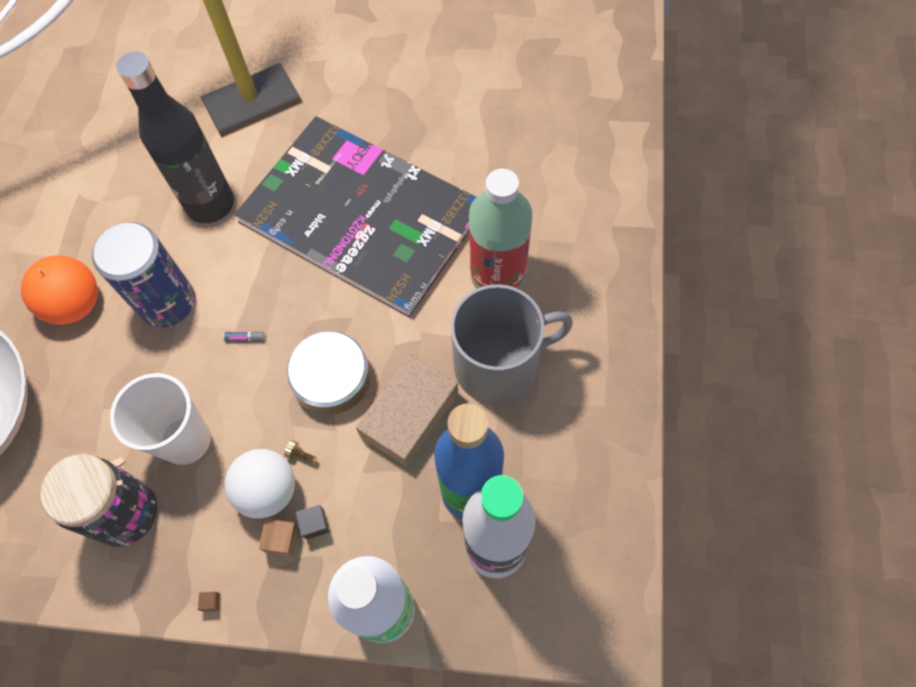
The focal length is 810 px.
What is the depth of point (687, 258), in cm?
172.9
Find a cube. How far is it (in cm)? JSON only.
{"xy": [209, 601], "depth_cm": 76.4}
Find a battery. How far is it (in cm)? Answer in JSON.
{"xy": [243, 336], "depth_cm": 87.8}
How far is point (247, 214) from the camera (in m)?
0.930
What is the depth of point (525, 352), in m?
0.869
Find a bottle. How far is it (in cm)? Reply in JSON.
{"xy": [467, 457], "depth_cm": 63.6}
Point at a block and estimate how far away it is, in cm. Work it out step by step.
Location: (279, 537)
Edge pixels: (262, 534), (296, 541)
Span in the image = √((296 − 262)² + (541 − 534)²) = 35 px
True span ≈ 3.4 cm
Depth = focal length × true span / span in the image = 810 × 3.4 / 35 = 78.7 cm
